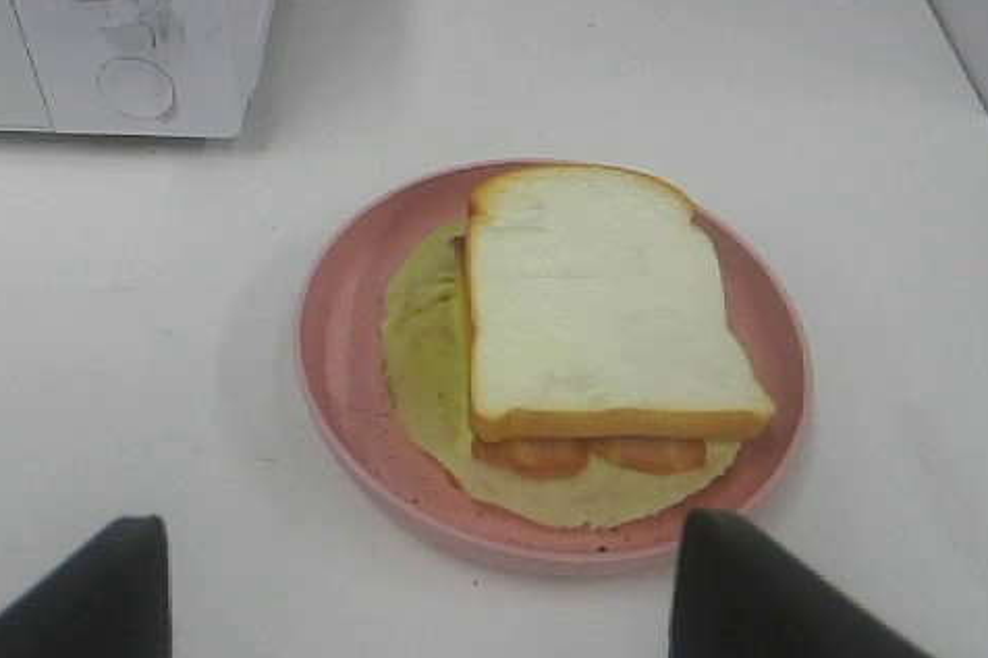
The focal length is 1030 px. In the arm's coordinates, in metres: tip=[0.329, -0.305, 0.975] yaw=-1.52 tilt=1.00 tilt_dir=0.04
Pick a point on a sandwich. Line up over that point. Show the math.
Sandwich: pixel (600, 310)
Going straight down, the gripper lands: below the picture
Error right in the picture ≈ 0.080 m
Error up in the picture ≈ 0.193 m
Picture right, in the arm's axes = (cos(yaw), sin(yaw)) = (cos(-1.52), sin(-1.52)) = (0.051, -0.999)
Picture up, in the arm's axes = (-sin(yaw), cos(yaw)) = (0.999, 0.051)
Move = error right · picture right + error up · picture up = 0.080 · (0.051, -0.999) + 0.193 · (0.999, 0.051) = (0.197, -0.070) m
Goal = tip + move = (0.329, -0.305) + (0.197, -0.070) = (0.526, -0.375) m
Distance to move = √(0.197² + (-0.070)²) = 0.209 m
Lined up already (within 0.02 m)? 0.209 ≥ 0.02, so no
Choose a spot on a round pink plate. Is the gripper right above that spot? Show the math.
Round pink plate: pixel (347, 287)
Going straight down, the gripper lands: below the picture
Error right in the picture ≈ -0.020 m
Error up in the picture ≈ 0.239 m
Picture right, in the arm's axes = (cos(yaw), sin(yaw)) = (cos(-1.52), sin(-1.52)) = (0.051, -0.999)
Picture up, in the arm's axes = (-sin(yaw), cos(yaw)) = (0.999, 0.051)
Move = error right · picture right + error up · picture up = -0.020 · (0.051, -0.999) + 0.239 · (0.999, 0.051) = (0.238, 0.032) m
Goal = tip + move = (0.329, -0.305) + (0.238, 0.032) = (0.567, -0.273) m
Distance to move = √(0.238² + 0.032²) = 0.240 m
Lined up (within 0.02 m)? 0.240 ≥ 0.02, so no
